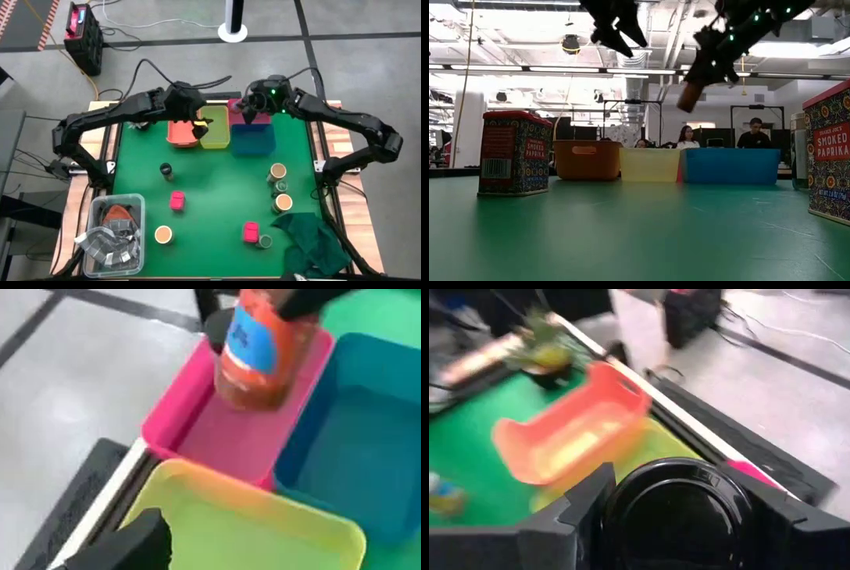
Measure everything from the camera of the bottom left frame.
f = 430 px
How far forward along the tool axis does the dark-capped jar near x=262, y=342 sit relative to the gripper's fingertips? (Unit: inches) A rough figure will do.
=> around 5 inches
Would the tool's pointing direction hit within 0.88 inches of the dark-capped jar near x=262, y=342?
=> no
